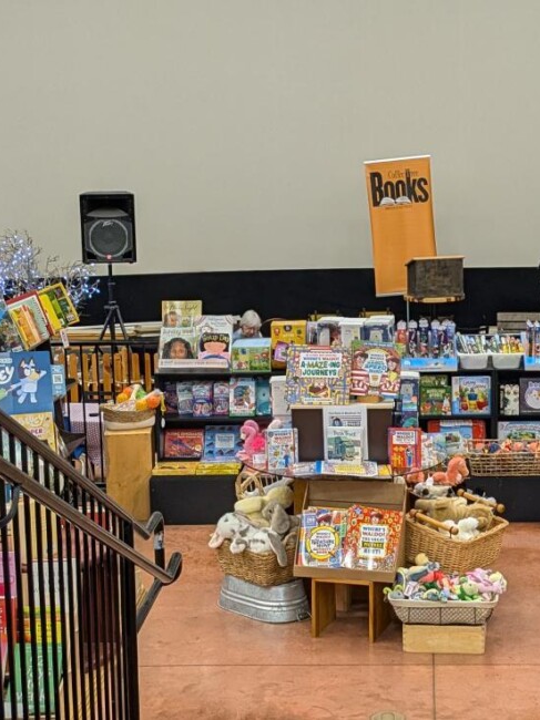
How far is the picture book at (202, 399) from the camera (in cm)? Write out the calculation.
Opposite edges: (202, 381), (202, 417)
Real size ≈ 23.0 cm
Size in the image = 417 - 381 = 36 px
Focal length ≈ 1280 px
Distance = focal length * real size / size in the image = 1280 * 23.0 / 36 = 817.8 cm
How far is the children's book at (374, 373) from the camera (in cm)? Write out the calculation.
Opposite edges: (374, 342), (374, 397)
Real size ≈ 27.6 cm
Size in the image = 397 - 342 = 55 px
Distance = focal length * real size / size in the image = 1280 * 27.6 / 55 = 642.3 cm
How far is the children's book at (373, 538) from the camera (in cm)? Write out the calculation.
Opposite edges: (373, 507), (373, 570)
Real size ≈ 30.7 cm
Size in the image = 570 - 507 = 63 px
Distance = focal length * real size / size in the image = 1280 * 30.7 / 63 = 623.7 cm
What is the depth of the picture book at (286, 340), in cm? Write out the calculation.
Opposite edges: (282, 319), (282, 368)
Real size ≈ 32.3 cm
Size in the image = 368 - 319 = 49 px
Distance = focal length * real size / size in the image = 1280 * 32.3 / 49 = 843.8 cm
